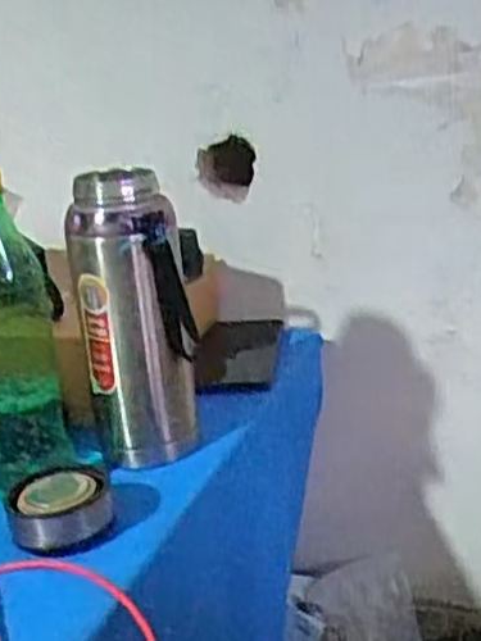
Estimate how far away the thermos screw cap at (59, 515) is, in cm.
61.4
